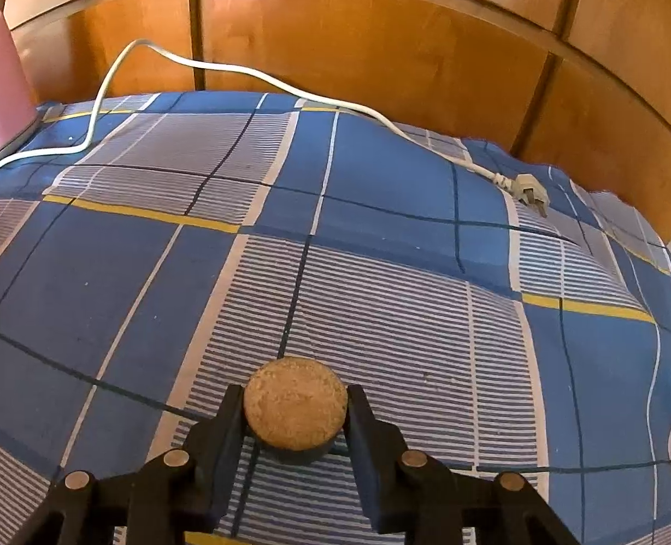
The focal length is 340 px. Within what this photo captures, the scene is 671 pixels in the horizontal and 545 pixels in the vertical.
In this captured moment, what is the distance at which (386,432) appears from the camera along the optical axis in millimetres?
87

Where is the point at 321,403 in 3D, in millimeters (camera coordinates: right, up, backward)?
(-4, -43, -104)

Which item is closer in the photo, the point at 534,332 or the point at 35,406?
the point at 35,406

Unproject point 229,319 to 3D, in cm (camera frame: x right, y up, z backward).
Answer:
(-4.9, -2.2, -14.9)

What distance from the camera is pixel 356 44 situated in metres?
0.291

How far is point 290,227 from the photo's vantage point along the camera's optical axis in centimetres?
19.4

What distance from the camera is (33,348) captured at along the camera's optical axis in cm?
11.3

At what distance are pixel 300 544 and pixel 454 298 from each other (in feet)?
0.471

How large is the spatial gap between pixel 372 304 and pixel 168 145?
0.209 meters

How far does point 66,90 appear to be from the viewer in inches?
12.40

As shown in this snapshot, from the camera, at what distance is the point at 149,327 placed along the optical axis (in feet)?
0.449

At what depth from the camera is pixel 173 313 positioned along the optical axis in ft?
0.475

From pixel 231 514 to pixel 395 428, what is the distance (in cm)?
6.8

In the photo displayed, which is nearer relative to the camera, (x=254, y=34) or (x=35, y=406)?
(x=35, y=406)

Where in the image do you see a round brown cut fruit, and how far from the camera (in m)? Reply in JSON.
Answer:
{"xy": [296, 410], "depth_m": 0.102}

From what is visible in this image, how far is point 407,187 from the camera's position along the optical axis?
22.8cm

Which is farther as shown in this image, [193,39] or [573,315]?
[193,39]

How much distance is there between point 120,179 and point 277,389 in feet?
0.651

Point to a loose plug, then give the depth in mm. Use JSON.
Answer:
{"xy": [528, 186], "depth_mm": 247}
